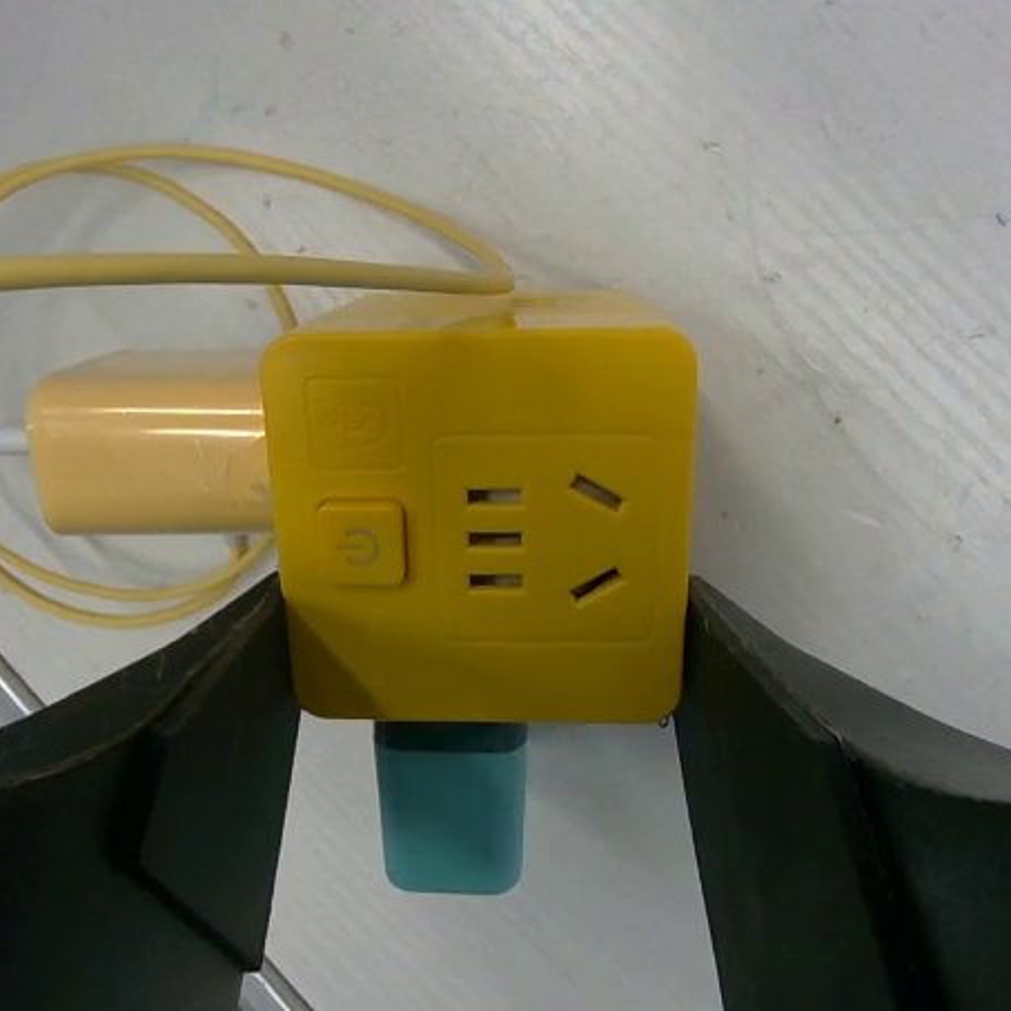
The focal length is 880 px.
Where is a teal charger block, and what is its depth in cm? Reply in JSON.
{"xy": [450, 778], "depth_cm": 14.7}
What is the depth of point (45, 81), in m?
0.214
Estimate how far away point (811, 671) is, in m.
0.100
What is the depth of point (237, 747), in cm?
10.6
